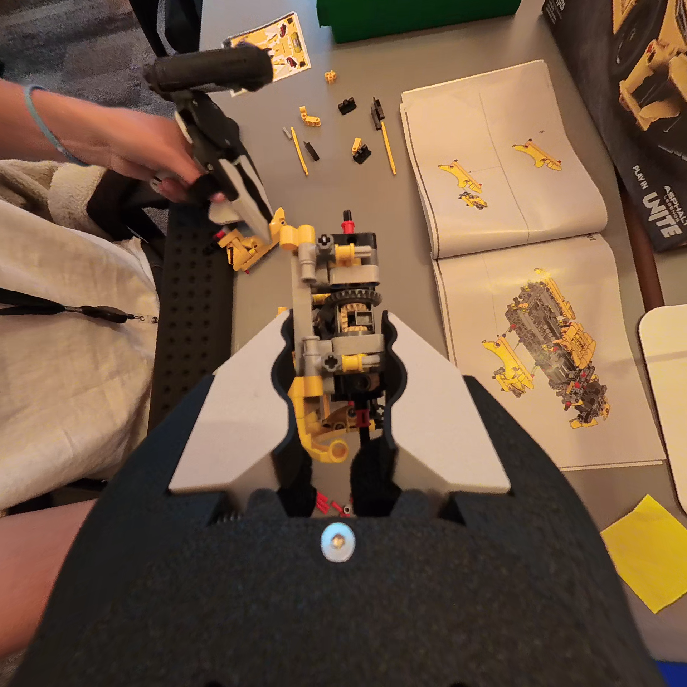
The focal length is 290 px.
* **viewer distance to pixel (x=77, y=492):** 407mm
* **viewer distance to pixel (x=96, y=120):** 292mm
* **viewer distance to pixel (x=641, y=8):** 291mm
